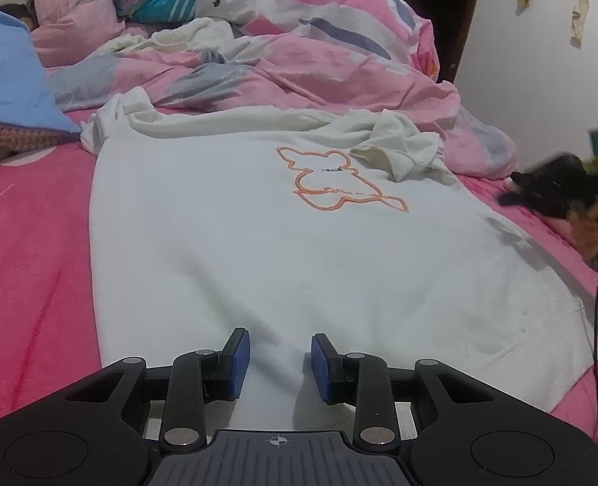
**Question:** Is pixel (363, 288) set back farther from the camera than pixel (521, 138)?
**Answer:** no

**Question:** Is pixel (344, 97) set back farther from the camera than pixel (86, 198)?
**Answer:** yes

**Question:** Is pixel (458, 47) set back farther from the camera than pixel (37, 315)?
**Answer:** yes

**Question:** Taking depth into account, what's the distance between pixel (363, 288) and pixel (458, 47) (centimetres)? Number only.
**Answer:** 231.9

